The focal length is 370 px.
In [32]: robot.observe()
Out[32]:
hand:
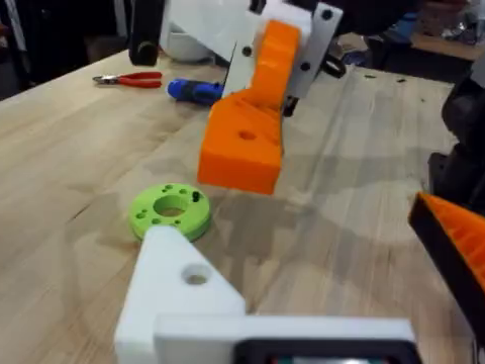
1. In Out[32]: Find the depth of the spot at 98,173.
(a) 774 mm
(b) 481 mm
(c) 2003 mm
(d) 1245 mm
b
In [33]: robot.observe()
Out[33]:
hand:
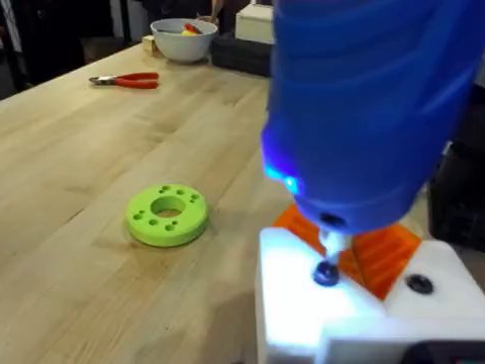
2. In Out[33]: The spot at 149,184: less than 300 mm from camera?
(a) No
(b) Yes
a
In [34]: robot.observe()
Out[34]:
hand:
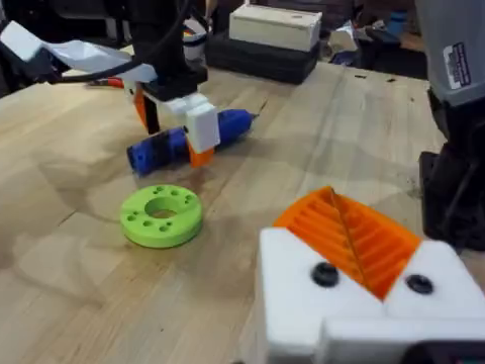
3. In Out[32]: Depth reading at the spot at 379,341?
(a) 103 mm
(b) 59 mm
a
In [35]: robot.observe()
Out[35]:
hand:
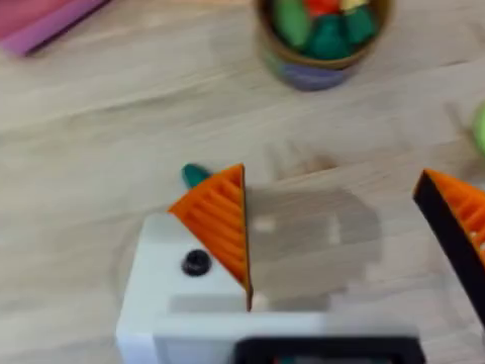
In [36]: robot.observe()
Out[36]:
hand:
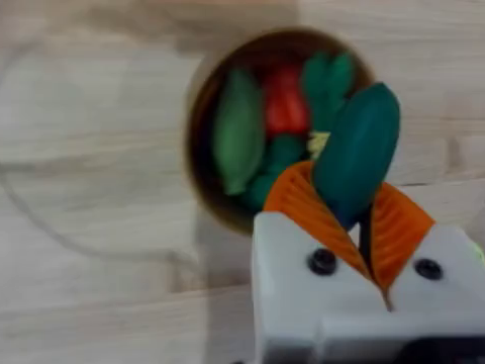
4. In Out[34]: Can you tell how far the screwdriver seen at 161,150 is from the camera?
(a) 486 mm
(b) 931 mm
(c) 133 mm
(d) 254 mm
a
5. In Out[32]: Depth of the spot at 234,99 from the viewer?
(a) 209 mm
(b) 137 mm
a
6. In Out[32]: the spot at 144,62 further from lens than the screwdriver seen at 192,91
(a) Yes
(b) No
b
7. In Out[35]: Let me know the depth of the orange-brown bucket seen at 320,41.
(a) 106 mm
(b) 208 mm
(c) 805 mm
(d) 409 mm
d
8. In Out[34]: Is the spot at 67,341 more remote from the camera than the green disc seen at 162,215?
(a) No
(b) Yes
a
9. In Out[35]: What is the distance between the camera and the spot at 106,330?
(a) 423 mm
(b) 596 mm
a
